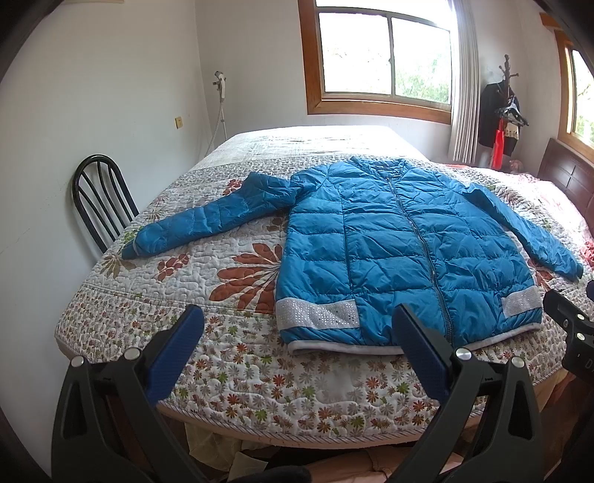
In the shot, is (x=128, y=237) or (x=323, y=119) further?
(x=323, y=119)

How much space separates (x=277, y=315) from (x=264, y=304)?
1.96 inches

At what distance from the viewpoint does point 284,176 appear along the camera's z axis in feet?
2.17

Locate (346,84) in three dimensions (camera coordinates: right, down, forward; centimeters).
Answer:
(45.4, -152.6, 175.6)

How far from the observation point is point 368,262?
31.7cm

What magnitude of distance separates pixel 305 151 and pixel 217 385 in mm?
855

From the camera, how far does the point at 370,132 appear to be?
1122mm

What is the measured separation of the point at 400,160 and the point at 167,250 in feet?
2.27

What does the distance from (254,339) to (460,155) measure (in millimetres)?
2474

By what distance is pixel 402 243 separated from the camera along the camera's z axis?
332mm

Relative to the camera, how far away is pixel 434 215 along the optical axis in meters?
0.40

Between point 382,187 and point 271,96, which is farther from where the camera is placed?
point 271,96

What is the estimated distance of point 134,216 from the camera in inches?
41.54

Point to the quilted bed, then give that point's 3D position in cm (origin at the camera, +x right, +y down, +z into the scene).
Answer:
[223,357], at (-9.3, 13.9, 24.8)

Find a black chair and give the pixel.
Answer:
[100, 201]

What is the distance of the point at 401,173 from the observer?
0.58 m

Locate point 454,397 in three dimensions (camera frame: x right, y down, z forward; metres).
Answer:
(0.046, 0.045, 0.044)

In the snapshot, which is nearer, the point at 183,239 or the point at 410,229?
the point at 410,229

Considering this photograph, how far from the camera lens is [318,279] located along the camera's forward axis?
30.5 cm
